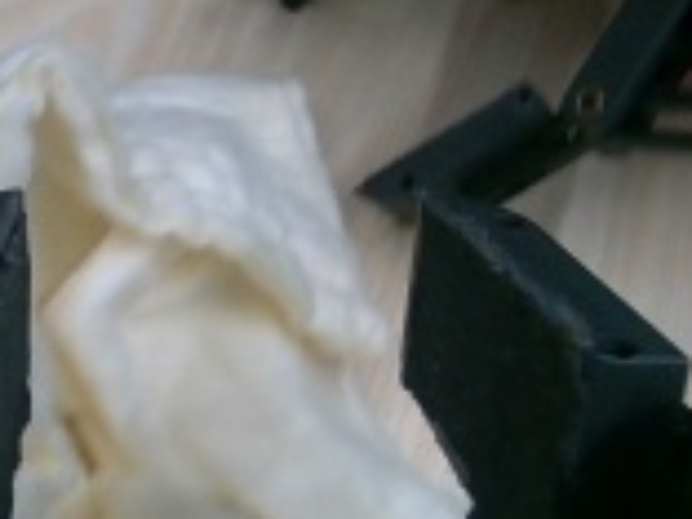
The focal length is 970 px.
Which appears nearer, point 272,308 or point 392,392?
point 272,308

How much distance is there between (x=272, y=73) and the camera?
23.8 cm

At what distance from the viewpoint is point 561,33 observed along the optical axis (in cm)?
27.2

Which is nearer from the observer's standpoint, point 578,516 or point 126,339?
point 578,516

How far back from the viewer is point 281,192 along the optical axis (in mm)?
193

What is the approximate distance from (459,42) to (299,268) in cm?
10.7

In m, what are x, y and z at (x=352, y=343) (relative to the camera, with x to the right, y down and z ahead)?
(0.000, 0.016, 0.186)

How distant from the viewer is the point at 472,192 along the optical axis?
201 mm

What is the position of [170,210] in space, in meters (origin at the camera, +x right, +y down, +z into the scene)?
(-0.030, -0.008, 0.164)

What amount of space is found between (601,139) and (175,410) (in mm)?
93

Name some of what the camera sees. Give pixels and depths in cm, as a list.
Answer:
- cloth (197, 343): 16.6 cm

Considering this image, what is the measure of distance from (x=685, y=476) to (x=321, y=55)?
7.27 inches

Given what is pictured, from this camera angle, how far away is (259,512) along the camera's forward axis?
0.153 m

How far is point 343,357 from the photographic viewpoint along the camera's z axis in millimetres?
184

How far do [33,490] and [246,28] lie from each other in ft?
0.448

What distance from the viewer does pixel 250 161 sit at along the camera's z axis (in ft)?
0.626

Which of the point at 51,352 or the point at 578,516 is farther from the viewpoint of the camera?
the point at 51,352

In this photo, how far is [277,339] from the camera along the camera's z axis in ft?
0.566
